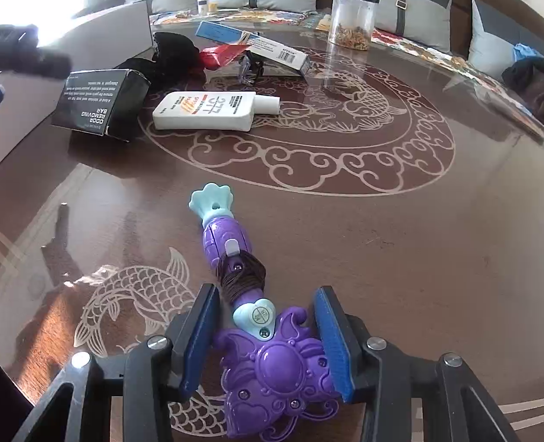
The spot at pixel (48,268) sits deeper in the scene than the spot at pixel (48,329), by 2.3 cm.
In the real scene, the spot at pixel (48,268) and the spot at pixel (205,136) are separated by 15.7 cm, point to point.
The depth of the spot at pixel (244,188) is 17.2 cm.
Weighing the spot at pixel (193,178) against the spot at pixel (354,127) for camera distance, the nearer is the spot at pixel (193,178).
